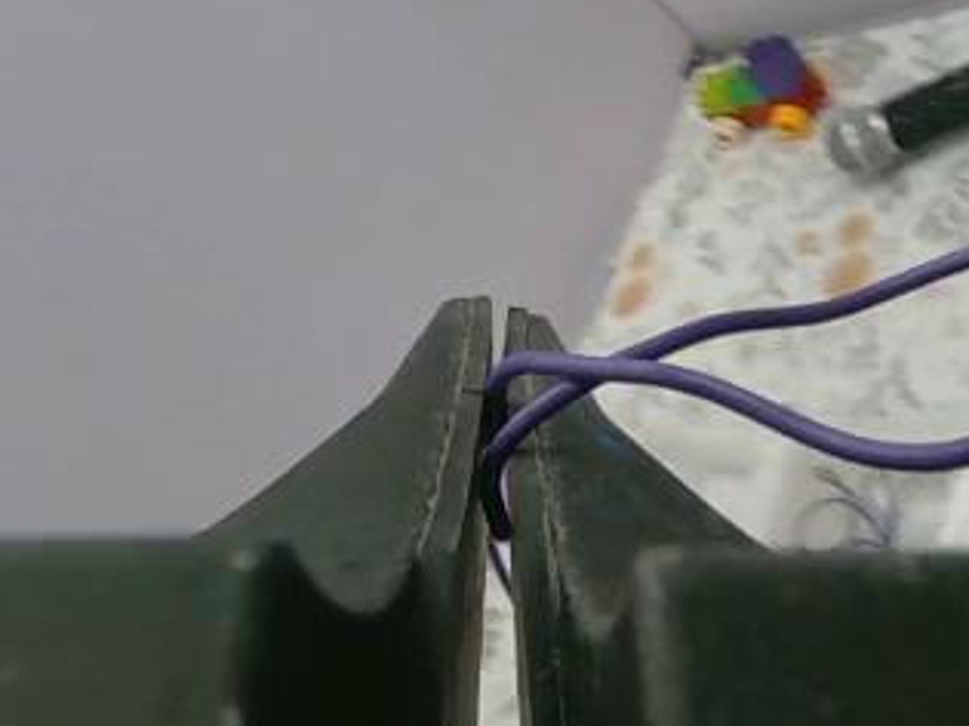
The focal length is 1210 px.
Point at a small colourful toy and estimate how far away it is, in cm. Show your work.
Position in the image: (770, 87)
Endpoints: (696, 91), (825, 85)
Apparent size = √((825 - 696)² + (91 - 85)²) = 129 px
True size ≈ 10.7 cm
Distance = focal length · true size / apparent size = 1210 · 10.7 / 129 = 100.4 cm
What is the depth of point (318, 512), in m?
0.083
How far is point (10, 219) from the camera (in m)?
0.728
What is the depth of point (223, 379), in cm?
80.1
